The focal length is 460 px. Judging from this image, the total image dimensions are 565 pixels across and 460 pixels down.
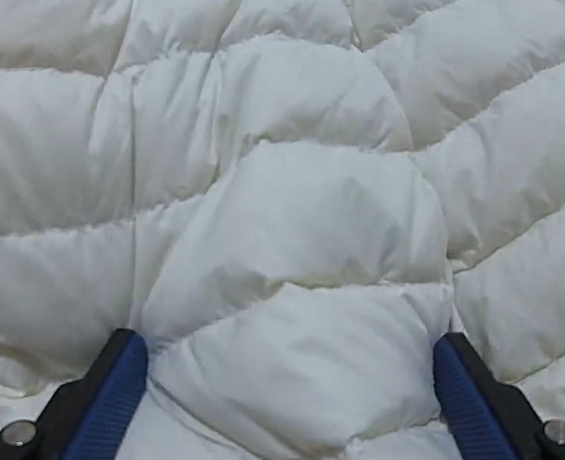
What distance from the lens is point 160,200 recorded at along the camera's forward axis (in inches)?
4.41

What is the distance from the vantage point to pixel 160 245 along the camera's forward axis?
110 millimetres

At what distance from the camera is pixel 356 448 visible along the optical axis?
83 millimetres

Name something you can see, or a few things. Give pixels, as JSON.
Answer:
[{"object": "white quilted puffer jacket", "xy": [270, 122]}]

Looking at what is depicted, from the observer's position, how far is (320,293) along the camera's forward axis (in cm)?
10.0

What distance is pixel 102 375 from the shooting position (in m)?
0.089

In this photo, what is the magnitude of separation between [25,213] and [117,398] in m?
0.049

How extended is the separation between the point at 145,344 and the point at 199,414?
0.071 ft

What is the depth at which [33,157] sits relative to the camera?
0.100m

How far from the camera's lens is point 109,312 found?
107mm

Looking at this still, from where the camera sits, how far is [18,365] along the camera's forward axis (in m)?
0.101

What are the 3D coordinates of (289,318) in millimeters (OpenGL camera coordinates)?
(1, -18, -96)

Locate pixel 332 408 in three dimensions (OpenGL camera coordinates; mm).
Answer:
(10, -35, -86)

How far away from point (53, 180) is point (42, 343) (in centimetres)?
4.0

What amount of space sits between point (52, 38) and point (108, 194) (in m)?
0.049
